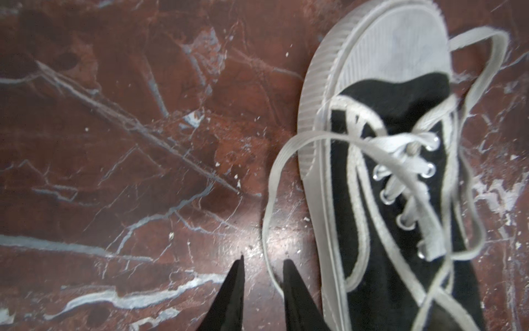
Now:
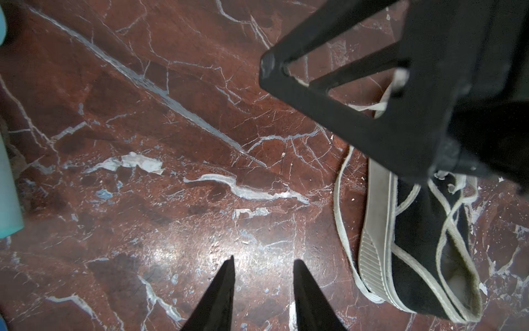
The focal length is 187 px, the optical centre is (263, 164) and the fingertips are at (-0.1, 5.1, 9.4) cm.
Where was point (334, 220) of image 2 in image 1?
[278, 286]
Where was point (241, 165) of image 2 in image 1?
[115, 272]
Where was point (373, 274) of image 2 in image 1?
out of view
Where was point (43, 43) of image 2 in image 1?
out of view
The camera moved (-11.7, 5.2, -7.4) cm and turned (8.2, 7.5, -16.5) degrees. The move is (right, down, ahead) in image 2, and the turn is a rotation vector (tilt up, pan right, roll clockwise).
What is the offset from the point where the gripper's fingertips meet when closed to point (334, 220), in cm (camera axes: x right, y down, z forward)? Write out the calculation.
Same point in image 1: (278, 286)
Lens distortion: small
With the camera's turn undone = (278, 286) rotated by (-8.2, -7.5, 16.5) degrees = (210, 325)
Parallax in x = 210 - 334 = -124 px
Pixels from centre = 210 - 263 = -53 px
Depth = (focal length · move right - pixels from centre · move ahead) / parallax = (187 · (-11.7) - (-53) · (-7.4)) / (-124) = (-2187.9 - 392.2) / (-124) = -2580.1 / (-124) = 20.8 cm
Right of the camera ≈ 7.9 cm
Down from the camera ≈ 5.8 cm
From the fingertips = (right, down, depth) - fingertips = (7.9, 5.8, 20.8) - (-0.1, 5.1, 9.4) = (8.0, 0.7, 11.4) cm
Between the fingers? no
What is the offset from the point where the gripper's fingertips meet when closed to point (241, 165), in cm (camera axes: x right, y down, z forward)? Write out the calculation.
Same point in image 1: (115, 272)
Lens distortion: small
With the camera's turn undone = (115, 272) rotated by (-8.2, -7.5, 16.5) degrees = (17, 266)
Parallax in x = 17 - 241 = -224 px
Pixels from centre = 17 - 263 = -246 px
Depth = (focal length · move right - pixels from centre · move ahead) / parallax = (187 · (-11.7) - (-246) · (-7.4)) / (-224) = (-2187.9 - 1820.4) / (-224) = -4008.3 / (-224) = 17.9 cm
Right of the camera = (x - centre x) · depth / focal length = (241 - 263) · 17.9 / 187 = -2.1 cm
Down from the camera = (y - centre y) · depth / focal length = (165 - 164) · 17.9 / 187 = 0.1 cm
From the fingertips = (right, down, depth) - fingertips = (-2.1, 0.1, 17.9) - (-0.1, 5.1, 9.4) = (-2.0, -5.0, 8.5) cm
Between the fingers? no
